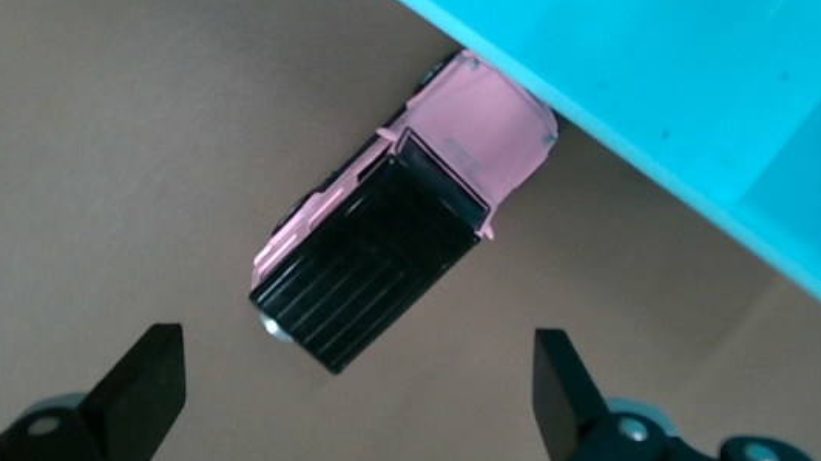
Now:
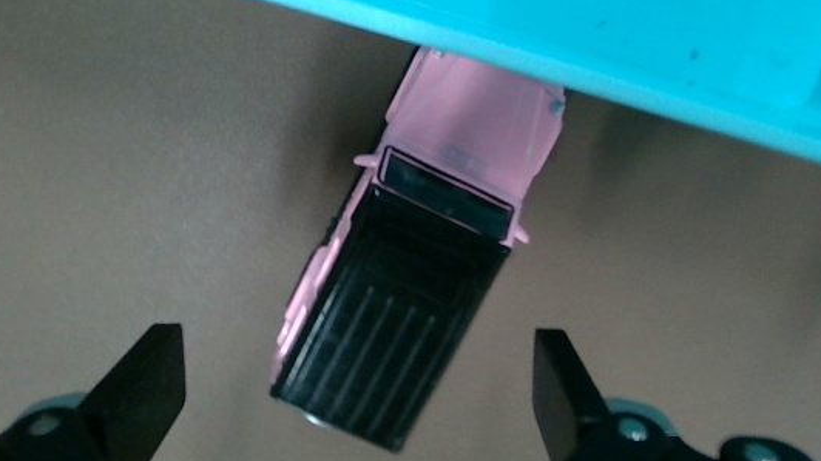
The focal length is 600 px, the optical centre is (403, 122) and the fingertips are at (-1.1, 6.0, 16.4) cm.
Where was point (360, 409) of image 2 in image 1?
[318, 330]
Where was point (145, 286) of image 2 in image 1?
[150, 178]
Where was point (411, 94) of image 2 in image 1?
[438, 91]
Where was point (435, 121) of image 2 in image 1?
[451, 119]
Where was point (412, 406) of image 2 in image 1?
[362, 340]
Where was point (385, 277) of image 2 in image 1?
[375, 230]
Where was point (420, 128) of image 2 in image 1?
[437, 121]
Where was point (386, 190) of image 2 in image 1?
[399, 162]
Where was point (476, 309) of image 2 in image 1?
[438, 277]
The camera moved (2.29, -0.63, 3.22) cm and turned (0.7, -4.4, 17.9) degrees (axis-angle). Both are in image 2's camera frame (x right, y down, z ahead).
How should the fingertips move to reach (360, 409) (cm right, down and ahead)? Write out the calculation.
Same point in image 1: (318, 330)
Lens distortion: small
Corrected for the turn = (318, 330) rotated by (-0.7, 4.4, -17.9) degrees = (433, 346)
Shift in x = 433 - 360 = 73 px
Pixels from centre = 433 - 403 = 30 px
Depth = (focal length * move right - pixels from centre * move ahead) / shift = (600 * 2.29 - 30 * 3.22) / 73 = (1374 - 96.6) / 73 = 1277.4 / 73 = 17.5 cm
Right of the camera = (x - centre x) * depth / focal length = (360 - 403) * 17.5 / 600 = -1.3 cm
Down from the camera = (y - centre y) * depth / focal length = (409 - 122) * 17.5 / 600 = 8.4 cm
From the fingertips = (right, down, depth) - fingertips = (-1.3, 8.4, 17.5) - (-1.1, 6.0, 16.4) = (-0.2, 2.4, 1.1) cm
If I closed now, would that point be between the fingertips? no
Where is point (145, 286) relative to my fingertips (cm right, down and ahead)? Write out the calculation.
Same point in image 1: (150, 178)
Lens distortion: small
Corrected for the turn = (150, 178) rotated by (-0.7, 4.4, -17.9) degrees = (231, 250)
Shift in x = 231 - 145 = 86 px
Pixels from centre = 231 - 403 = -172 px
Depth = (focal length * move right - pixels from centre * move ahead) / shift = (600 * 2.29 - (-172) * 3.22) / 86 = (1374 - (-553.84)) / 86 = 1927.84 / 86 = 22.4 cm
Right of the camera = (x - centre x) * depth / focal length = (145 - 403) * 22.4 / 600 = -9.6 cm
Down from the camera = (y - centre y) * depth / focal length = (286 - 122) * 22.4 / 600 = 6.1 cm
From the fingertips = (right, down, depth) - fingertips = (-9.6, 6.1, 22.4) - (-1.1, 6.0, 16.4) = (-8.5, 0.1, 6.0) cm
If I closed now, would that point be between the fingertips? no
